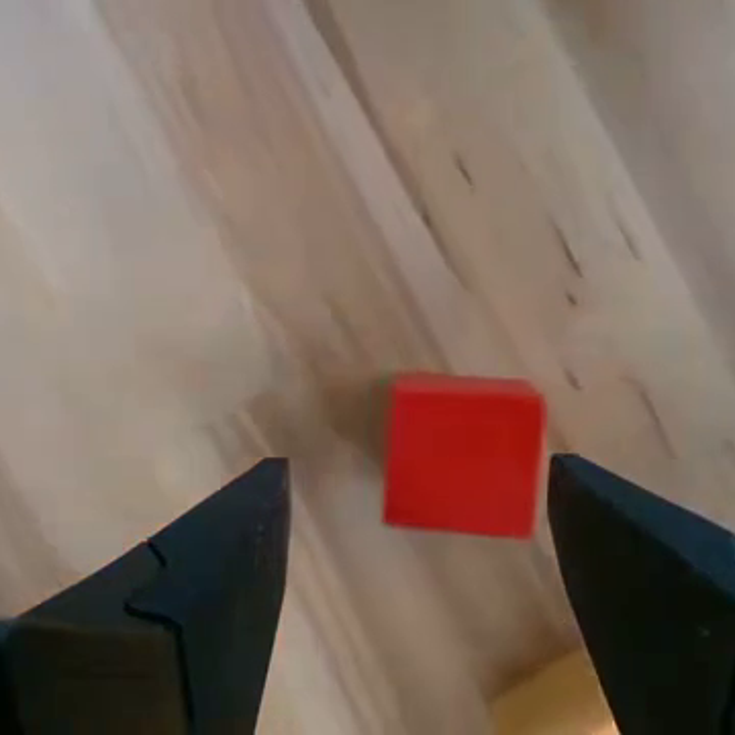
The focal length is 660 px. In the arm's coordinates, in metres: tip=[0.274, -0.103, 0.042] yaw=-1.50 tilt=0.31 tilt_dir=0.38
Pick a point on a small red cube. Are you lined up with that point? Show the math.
Small red cube: pixel (464, 454)
Going straight down, the gripper lands at: (425, 455)
Gap right in the picture ≈ 0.008 m
Gap up in the picture ≈ 0.000 m
Picture right, in the arm's axes = (cos(yaw), sin(yaw)) = (cos(-1.50), sin(-1.50)) = (0.071, -0.997)
Picture up, in the arm's axes = (-sin(yaw), cos(yaw)) = (0.997, 0.071)
Move = gap right · picture right + gap up · picture up = 0.008 · (0.071, -0.997) + 0.000 · (0.997, 0.071) = (0.001, -0.008) m
Target = tip + move = (0.274, -0.103) + (0.001, -0.008) = (0.275, -0.111) m
Distance to move = √(0.001² + (-0.008)²) = 0.008 m
Lined up (within 0.02 m)? 0.008 < 0.02, so yes
